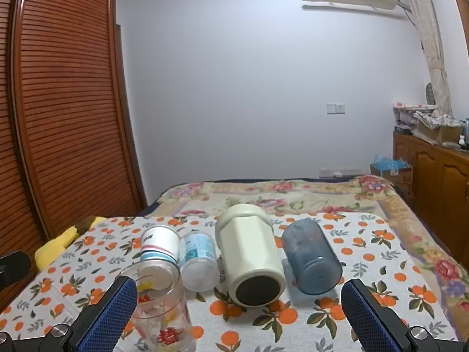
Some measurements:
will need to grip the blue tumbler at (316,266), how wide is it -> 2.3 inches or so.
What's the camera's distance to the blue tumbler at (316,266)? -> Maybe 11.1 inches.
